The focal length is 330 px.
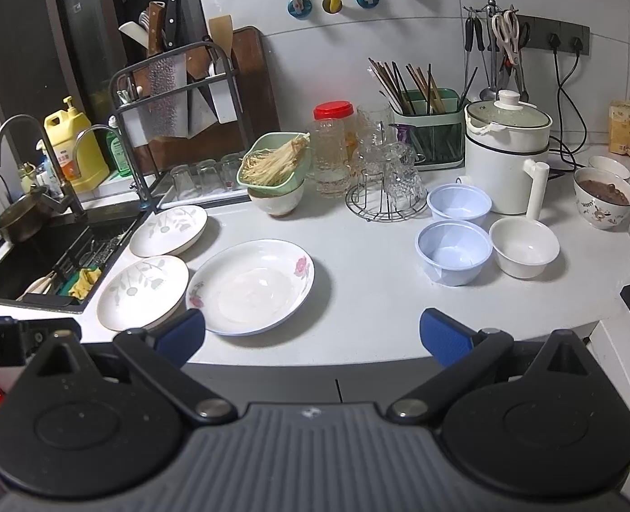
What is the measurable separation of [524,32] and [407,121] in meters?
0.367

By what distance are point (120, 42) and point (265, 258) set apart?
2.754ft

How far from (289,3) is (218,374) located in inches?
29.32

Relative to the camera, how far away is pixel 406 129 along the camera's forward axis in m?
0.633

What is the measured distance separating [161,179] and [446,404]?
87.3cm

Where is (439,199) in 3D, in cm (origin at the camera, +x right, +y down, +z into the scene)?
(22.9, -10.0, 58.1)

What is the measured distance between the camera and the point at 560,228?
0.495 metres

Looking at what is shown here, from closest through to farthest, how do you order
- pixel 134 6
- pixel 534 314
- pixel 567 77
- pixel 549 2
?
pixel 534 314
pixel 549 2
pixel 567 77
pixel 134 6

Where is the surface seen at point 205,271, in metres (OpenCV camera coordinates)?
(-0.178, 0.027, 0.528)

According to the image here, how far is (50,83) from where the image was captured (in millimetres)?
789

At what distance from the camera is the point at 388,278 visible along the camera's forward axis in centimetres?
49.4

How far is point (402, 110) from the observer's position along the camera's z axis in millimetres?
648

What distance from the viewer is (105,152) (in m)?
0.959

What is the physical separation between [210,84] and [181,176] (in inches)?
10.71

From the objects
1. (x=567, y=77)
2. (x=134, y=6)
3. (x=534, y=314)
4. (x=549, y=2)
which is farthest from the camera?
(x=134, y=6)

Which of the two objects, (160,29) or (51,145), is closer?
(160,29)

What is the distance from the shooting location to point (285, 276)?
52.0cm

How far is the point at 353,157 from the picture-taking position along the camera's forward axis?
0.657m

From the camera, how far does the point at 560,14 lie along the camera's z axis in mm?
510

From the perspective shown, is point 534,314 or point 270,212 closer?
point 534,314

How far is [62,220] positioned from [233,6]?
2.842 ft

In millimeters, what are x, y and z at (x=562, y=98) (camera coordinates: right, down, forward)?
(685, -414, 654)

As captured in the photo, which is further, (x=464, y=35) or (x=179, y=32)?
(x=464, y=35)
